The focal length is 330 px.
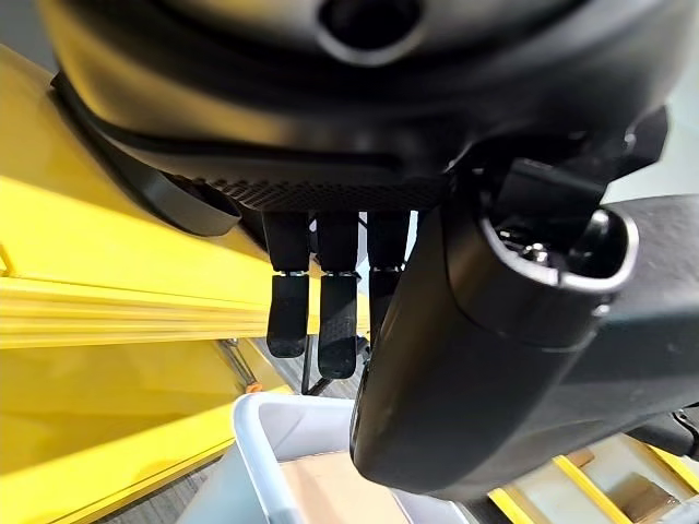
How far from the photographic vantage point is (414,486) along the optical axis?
0.088 meters

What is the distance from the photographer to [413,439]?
0.074 m

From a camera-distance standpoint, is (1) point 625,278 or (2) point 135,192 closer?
(1) point 625,278

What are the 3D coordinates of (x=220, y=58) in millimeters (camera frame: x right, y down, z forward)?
(-19, -29, 43)

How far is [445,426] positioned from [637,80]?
0.065 metres

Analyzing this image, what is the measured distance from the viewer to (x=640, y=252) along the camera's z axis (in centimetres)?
7.3

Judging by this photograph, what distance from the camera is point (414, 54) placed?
42mm

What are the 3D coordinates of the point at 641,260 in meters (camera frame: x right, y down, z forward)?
(0.060, -0.004, 0.071)

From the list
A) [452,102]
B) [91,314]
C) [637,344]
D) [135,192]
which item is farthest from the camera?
[135,192]

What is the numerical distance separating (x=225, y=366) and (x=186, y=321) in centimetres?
71.2

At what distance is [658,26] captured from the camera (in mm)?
38

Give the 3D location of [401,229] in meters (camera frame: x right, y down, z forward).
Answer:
(0.014, -0.018, 0.127)

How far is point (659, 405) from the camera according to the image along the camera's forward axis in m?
0.075

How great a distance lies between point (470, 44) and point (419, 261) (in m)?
0.034

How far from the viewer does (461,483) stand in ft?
0.274

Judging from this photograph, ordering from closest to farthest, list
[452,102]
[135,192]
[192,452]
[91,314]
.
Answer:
[452,102], [91,314], [135,192], [192,452]

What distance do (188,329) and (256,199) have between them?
0.267 meters

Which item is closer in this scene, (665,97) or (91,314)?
(665,97)

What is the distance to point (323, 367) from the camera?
0.453 feet

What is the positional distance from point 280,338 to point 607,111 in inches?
5.06

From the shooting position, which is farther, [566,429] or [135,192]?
[135,192]

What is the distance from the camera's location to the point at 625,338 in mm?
65
